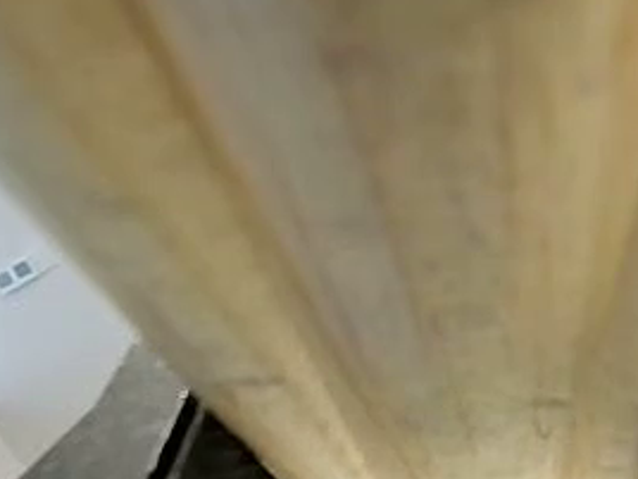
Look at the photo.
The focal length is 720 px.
| the surface at (x=393, y=67) z-depth | 3.6 cm |
| nearer of the surface at (x=24, y=106) and the surface at (x=548, y=461) | The surface at (x=24, y=106) |
| relative depth the surface at (x=455, y=446) wrt the surface at (x=120, y=56) | 2.4 cm |
| distant one of the surface at (x=255, y=5), the surface at (x=134, y=456) | The surface at (x=134, y=456) |
